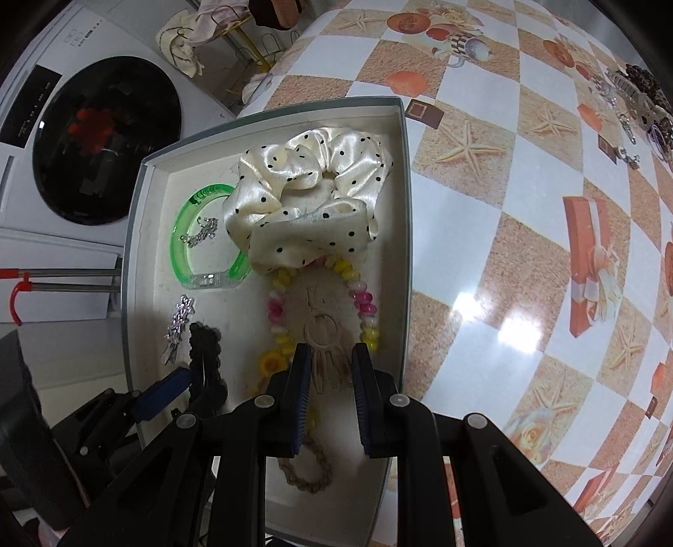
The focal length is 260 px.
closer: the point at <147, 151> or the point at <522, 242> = point at <522, 242>
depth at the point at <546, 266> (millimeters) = 117
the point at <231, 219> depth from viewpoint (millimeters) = 112
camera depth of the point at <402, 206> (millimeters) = 133
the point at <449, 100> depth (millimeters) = 133
